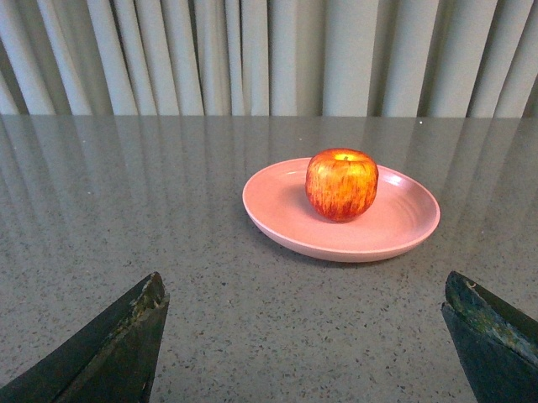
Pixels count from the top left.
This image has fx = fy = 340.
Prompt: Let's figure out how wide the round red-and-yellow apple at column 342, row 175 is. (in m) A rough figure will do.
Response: 0.07 meters.

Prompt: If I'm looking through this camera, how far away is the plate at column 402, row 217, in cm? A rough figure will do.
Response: 33 centimeters.

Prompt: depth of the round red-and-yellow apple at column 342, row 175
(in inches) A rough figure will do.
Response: 12 inches.

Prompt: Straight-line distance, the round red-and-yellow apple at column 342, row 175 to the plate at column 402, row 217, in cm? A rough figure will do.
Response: 9 centimeters.

